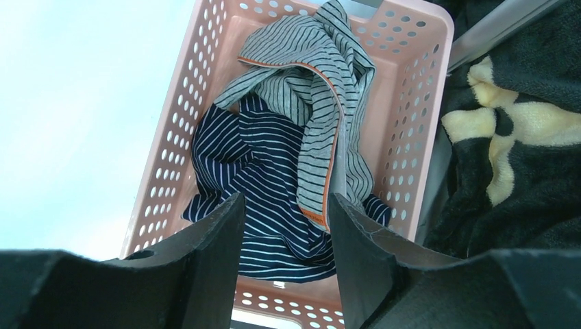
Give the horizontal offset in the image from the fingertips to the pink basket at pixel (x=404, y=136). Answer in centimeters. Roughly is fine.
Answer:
About 11 cm right, I think.
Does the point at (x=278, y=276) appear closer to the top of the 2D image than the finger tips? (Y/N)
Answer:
N.
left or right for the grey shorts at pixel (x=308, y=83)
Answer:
For the grey shorts at pixel (x=308, y=83), it's right.
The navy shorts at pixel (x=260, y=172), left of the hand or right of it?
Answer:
Confirmed: left.
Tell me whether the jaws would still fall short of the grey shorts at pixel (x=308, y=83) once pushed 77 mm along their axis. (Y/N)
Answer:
Y
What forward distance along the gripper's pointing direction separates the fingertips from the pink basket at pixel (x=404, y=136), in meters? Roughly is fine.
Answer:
Close to 0.11 m.
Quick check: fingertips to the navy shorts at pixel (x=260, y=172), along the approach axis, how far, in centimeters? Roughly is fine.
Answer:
I'd say 8 cm.
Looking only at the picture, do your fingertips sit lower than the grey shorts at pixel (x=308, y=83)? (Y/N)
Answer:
Y.
